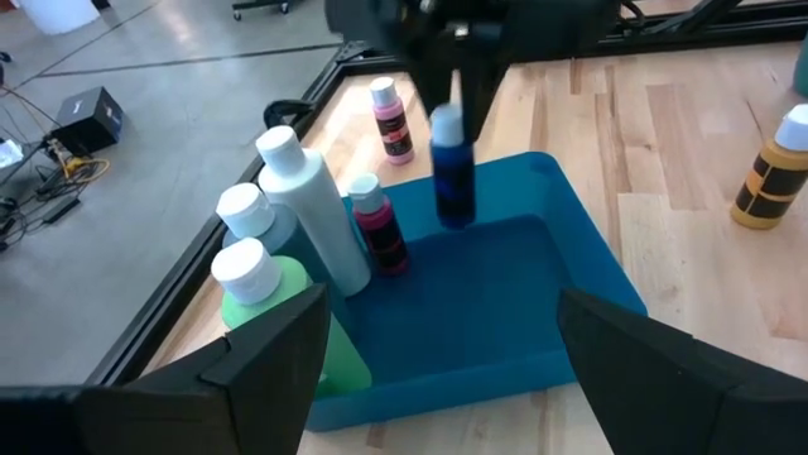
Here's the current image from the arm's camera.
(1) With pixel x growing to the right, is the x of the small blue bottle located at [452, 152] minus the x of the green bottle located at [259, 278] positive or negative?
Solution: positive
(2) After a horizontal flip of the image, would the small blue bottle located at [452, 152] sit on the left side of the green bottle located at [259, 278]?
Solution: yes
